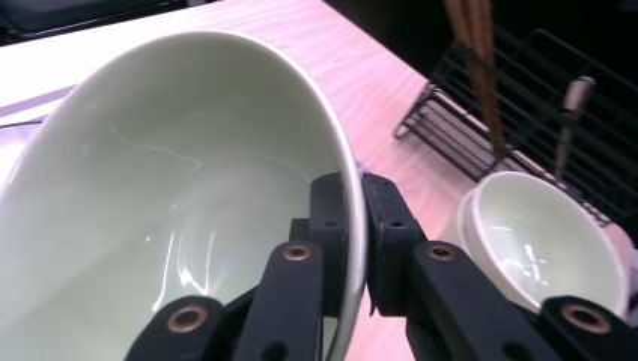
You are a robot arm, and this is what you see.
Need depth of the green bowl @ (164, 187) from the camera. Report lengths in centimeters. About 15.0 cm from the camera.
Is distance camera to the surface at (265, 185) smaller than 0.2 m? Yep
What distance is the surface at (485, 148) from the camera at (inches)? Looks like 16.1 in.
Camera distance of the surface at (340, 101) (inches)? Maybe 15.5 in.
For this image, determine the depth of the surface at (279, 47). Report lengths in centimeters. 41.9 cm or so.
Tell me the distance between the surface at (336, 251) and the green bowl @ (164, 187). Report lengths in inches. They're about 4.2 in apart.
